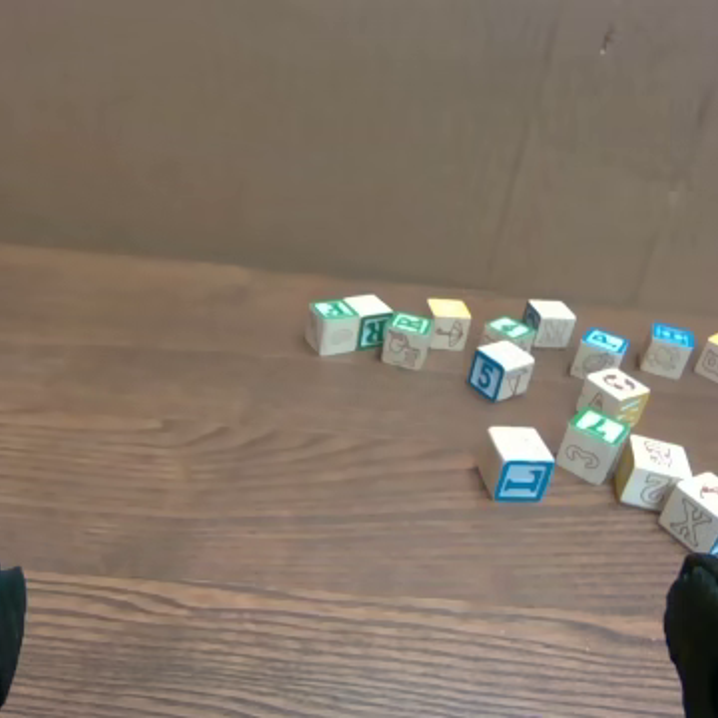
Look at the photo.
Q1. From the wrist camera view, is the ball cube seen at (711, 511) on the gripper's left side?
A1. No.

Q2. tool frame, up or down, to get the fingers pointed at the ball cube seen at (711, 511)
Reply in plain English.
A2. In the gripper's own frame, pointing straight at the ball cube seen at (711, 511) requires the gripper to move down.

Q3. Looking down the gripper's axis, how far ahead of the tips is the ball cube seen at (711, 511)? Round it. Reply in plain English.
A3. The along-axis distance from the fingertips to the ball cube seen at (711, 511) works out to 8 inches.

